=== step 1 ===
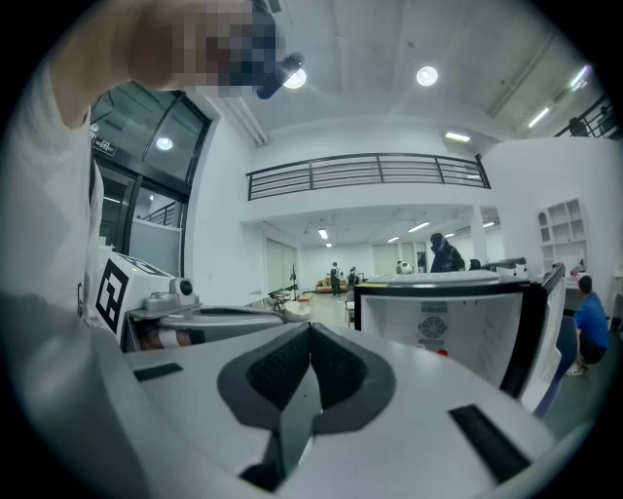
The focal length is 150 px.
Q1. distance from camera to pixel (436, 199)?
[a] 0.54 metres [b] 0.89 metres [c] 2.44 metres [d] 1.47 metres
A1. c

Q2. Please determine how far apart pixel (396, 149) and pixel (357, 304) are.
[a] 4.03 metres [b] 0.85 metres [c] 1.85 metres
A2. a

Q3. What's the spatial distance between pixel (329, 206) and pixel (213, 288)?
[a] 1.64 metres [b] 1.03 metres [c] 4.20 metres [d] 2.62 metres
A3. d

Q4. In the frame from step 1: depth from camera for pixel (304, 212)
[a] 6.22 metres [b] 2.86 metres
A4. b

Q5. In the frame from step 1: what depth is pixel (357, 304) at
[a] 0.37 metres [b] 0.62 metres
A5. a

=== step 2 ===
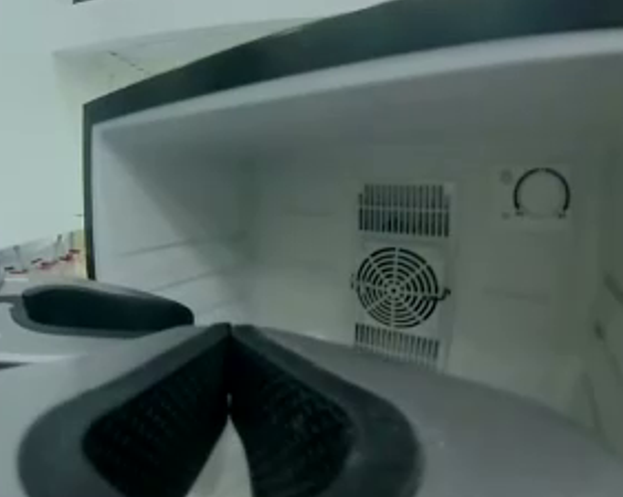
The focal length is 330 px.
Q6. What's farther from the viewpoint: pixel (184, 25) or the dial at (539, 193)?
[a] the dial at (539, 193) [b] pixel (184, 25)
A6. b

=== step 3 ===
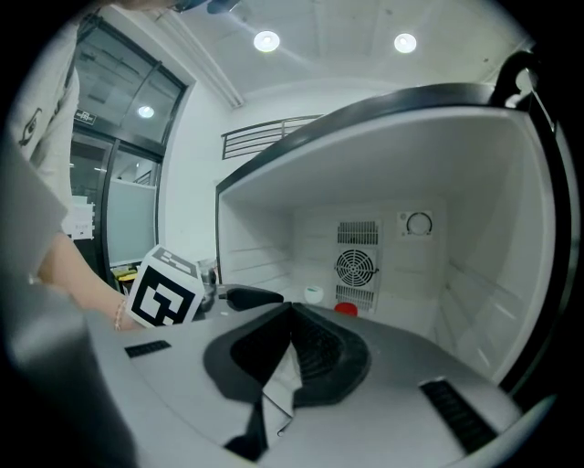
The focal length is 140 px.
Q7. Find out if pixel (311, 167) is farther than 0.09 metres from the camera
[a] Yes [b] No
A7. a

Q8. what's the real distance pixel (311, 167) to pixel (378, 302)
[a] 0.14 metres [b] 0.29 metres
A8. b

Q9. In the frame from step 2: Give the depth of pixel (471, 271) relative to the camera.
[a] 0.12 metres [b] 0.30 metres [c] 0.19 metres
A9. b

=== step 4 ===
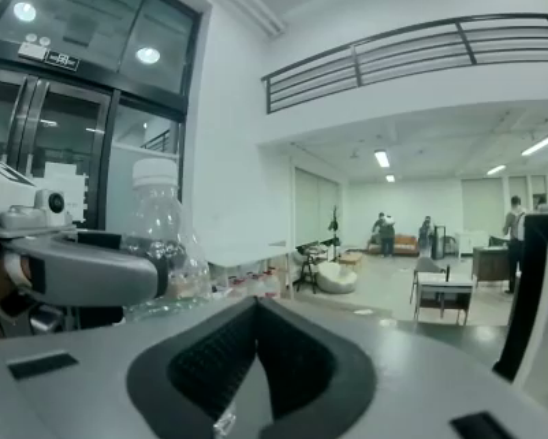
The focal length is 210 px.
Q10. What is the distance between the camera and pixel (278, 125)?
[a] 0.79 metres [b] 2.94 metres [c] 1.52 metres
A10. b

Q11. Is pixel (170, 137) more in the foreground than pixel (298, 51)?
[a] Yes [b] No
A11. a

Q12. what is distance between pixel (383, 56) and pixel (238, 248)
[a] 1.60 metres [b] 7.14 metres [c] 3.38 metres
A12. c

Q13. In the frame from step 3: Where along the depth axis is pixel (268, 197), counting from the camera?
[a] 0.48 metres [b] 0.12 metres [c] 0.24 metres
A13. c

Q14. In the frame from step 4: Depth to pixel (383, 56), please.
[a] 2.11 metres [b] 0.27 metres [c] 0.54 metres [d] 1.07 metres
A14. a

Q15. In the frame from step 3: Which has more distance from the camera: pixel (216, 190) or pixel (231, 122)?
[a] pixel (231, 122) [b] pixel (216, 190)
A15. a

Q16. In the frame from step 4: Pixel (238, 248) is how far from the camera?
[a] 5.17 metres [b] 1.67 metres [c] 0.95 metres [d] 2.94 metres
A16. d

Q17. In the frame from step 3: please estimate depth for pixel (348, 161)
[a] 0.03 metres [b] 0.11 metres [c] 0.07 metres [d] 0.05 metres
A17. b

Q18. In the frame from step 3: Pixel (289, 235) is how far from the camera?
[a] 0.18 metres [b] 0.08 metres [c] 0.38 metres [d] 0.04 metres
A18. c

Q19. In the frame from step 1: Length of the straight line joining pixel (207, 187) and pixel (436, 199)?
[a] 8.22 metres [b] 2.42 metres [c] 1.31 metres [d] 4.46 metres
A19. d

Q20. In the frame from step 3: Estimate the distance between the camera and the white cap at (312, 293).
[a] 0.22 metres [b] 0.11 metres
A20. a

